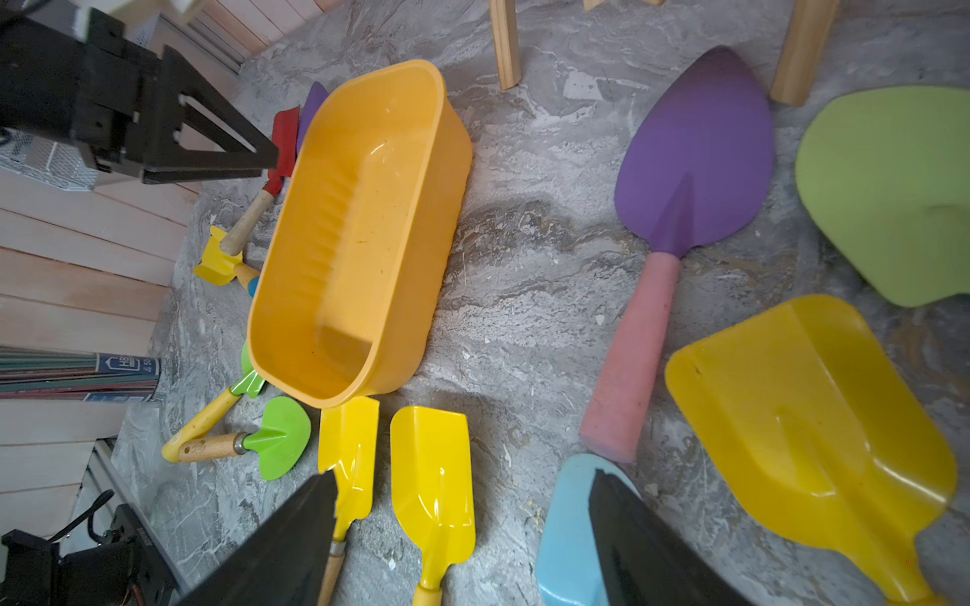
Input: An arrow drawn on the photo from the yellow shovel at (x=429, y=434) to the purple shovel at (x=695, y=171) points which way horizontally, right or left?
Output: right
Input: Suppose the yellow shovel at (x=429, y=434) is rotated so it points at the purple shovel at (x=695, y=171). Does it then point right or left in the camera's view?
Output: right
